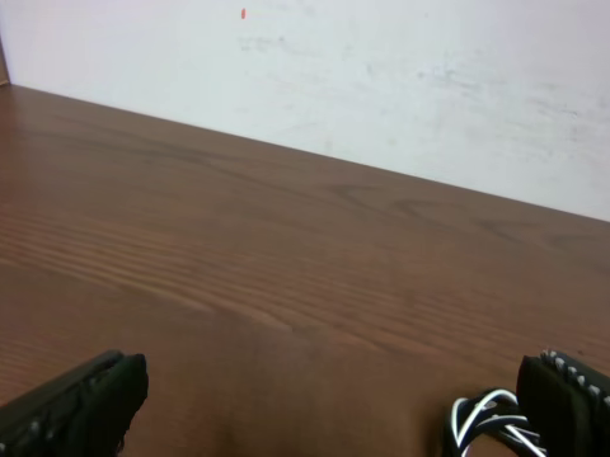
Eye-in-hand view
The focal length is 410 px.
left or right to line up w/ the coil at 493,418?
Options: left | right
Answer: right
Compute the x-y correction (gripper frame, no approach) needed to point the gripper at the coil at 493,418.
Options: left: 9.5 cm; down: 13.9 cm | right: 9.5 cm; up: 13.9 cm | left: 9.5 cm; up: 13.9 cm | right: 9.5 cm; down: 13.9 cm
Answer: right: 9.5 cm; down: 13.9 cm
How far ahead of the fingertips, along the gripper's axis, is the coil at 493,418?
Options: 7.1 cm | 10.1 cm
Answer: 10.1 cm
